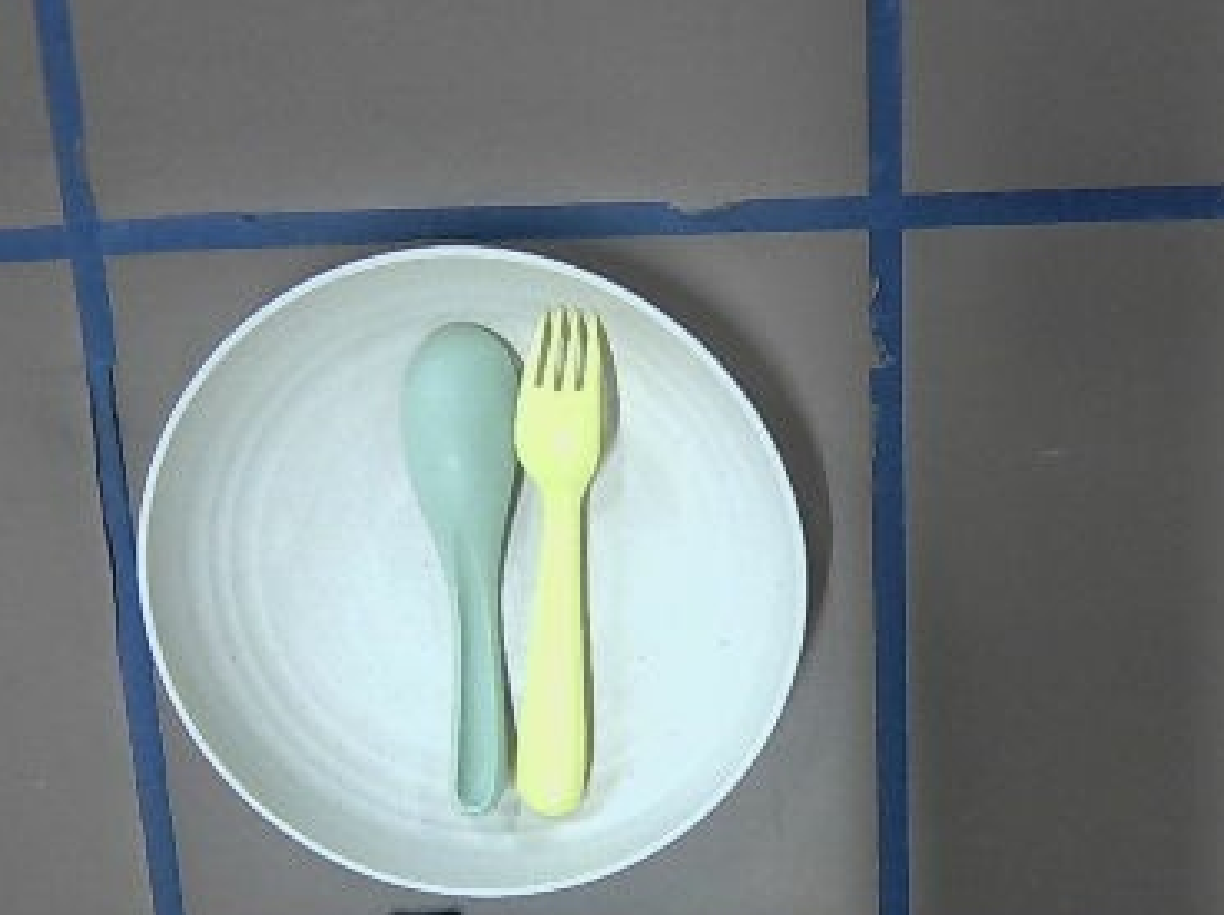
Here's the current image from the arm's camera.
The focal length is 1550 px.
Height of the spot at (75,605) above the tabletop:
0.000 m
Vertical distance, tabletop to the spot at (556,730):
0.017 m
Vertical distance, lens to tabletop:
0.472 m
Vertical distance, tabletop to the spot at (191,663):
0.022 m
